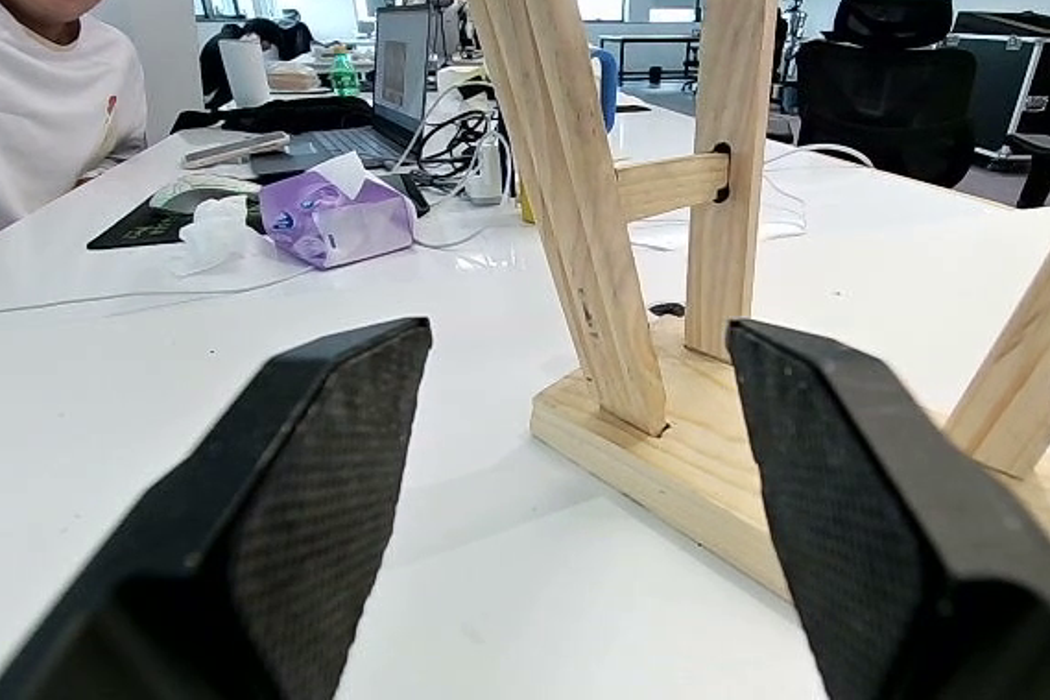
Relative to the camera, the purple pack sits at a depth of 53 cm.
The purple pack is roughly 14 cm across.
